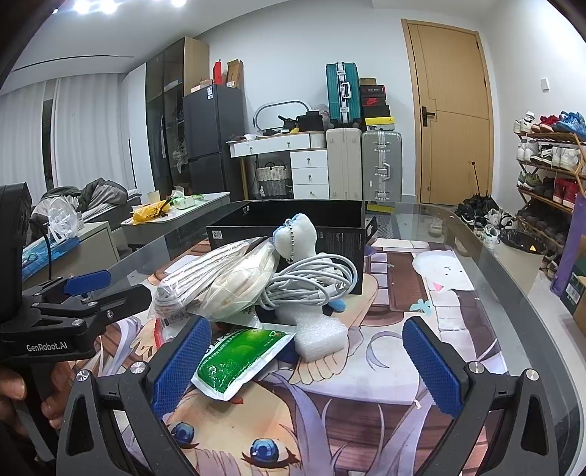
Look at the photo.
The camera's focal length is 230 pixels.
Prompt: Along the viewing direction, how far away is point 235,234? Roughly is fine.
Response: about 247 millimeters

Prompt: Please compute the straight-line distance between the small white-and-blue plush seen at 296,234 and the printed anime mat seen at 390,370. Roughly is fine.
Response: about 133 millimeters

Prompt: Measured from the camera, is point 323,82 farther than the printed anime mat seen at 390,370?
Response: yes

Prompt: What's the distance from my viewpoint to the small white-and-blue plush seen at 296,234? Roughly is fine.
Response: about 194 millimeters

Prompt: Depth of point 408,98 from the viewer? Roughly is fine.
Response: about 1857 millimeters

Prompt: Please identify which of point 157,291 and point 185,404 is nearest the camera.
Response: point 185,404

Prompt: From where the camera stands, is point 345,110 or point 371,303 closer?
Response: point 371,303

